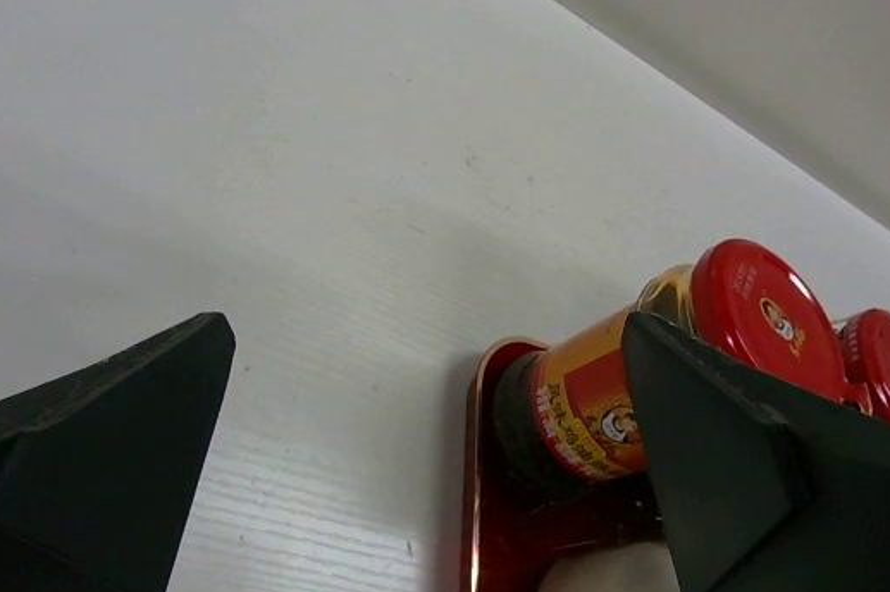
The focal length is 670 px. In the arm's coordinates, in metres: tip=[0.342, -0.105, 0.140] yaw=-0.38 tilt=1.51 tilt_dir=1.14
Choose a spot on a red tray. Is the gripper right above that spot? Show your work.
Red tray: at (513, 541)
Going straight down, the gripper lands at: (236, 474)
Offset right in the image ≈ 0.117 m
Offset up in the image ≈ -0.010 m
Image right, in the arm's axes = (cos(yaw), sin(yaw)) = (cos(-0.38), sin(-0.38)) = (0.929, -0.371)
Image up, in the arm's axes = (-sin(yaw), cos(yaw)) = (0.371, 0.929)
Move = offset right · image right + offset up · image up = 0.117 · (0.929, -0.371) + (-0.010) · (0.371, 0.929) = (0.105, -0.053) m
Target = tip + move = (0.342, -0.105) + (0.105, -0.053) = (0.447, -0.158) m
Distance to move = √(0.105² + (-0.053)²) = 0.118 m
Lined up (within 0.02 m)? 0.118 ≥ 0.02, so no
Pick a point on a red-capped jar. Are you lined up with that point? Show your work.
Red-capped jar: at (889, 357)
Going straight down, the gripper lands at: (236, 474)
Offset right in the image ≈ 0.191 m
Offset up in the image ≈ 0.036 m
Image right, in the arm's axes = (cos(yaw), sin(yaw)) = (cos(-0.38), sin(-0.38)) = (0.929, -0.371)
Image up, in the arm's axes = (-sin(yaw), cos(yaw)) = (0.371, 0.929)
Move = offset right · image right + offset up · image up = 0.191 · (0.929, -0.371) + 0.036 · (0.371, 0.929) = (0.191, -0.037) m
Target = tip + move = (0.342, -0.105) + (0.191, -0.037) = (0.533, -0.142) m
Distance to move = √(0.191² + (-0.037)²) = 0.195 m
Lined up (within 0.02 m)? 0.195 ≥ 0.02, so no
